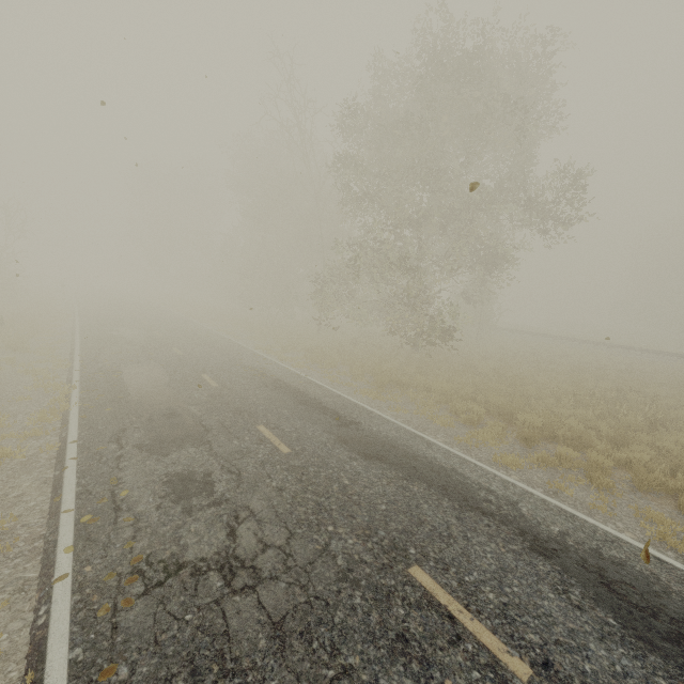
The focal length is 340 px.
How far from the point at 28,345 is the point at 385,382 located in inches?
596

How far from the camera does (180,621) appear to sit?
3619 millimetres

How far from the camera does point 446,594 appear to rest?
13.5ft

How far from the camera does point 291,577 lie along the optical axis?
13.8ft

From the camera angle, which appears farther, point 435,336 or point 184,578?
point 435,336

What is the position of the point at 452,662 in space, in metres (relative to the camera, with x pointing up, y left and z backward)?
(-3.15, -1.09, -3.37)

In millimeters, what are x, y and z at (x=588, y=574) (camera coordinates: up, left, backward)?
(-3157, -3346, -4645)

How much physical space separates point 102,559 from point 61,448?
387cm

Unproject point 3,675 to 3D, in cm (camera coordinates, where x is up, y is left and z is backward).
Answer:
(-311, 315, -319)

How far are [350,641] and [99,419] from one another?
7722 mm

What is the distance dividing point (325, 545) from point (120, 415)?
661 centimetres

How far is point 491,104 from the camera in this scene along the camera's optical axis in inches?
532

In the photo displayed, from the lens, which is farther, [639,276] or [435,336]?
[639,276]

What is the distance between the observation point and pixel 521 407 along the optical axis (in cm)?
1154

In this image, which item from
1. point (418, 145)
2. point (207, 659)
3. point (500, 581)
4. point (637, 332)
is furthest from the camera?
point (637, 332)

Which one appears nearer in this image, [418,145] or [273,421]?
[273,421]

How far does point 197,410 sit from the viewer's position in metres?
9.03

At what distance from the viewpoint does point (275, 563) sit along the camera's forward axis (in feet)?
14.4

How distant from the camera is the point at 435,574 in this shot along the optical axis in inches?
173

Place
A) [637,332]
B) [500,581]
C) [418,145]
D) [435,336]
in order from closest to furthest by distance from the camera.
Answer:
[500,581], [418,145], [435,336], [637,332]

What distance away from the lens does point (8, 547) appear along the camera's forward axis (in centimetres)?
450

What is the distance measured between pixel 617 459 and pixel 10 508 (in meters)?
12.4

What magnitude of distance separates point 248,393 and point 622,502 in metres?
9.48
